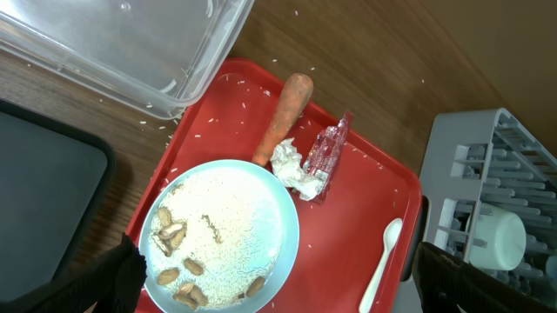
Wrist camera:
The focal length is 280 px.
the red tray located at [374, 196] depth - 44.9 cm.
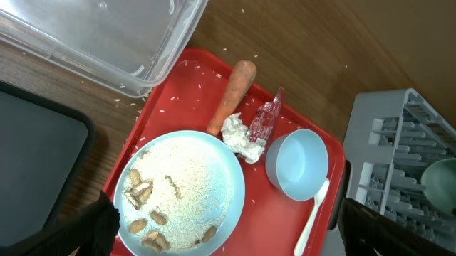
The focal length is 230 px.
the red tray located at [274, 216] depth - 40.9 cm.
